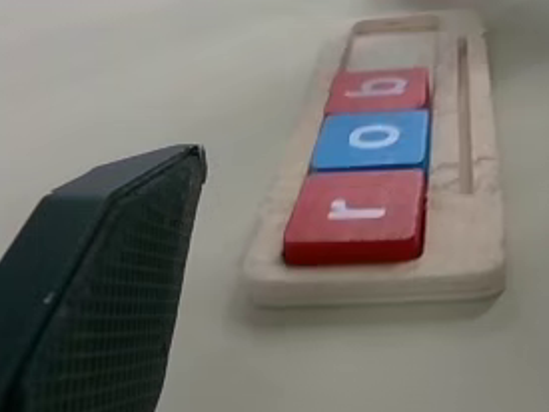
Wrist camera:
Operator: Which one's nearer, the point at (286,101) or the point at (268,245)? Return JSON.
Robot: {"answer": "point at (268,245)"}
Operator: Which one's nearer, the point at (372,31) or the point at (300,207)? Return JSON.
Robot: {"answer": "point at (300,207)"}
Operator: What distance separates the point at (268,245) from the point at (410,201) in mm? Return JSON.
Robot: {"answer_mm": 36}
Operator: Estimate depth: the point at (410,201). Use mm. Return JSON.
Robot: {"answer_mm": 190}
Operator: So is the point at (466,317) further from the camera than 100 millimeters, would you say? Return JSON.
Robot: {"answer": true}
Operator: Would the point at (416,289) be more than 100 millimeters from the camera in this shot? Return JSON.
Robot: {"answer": true}
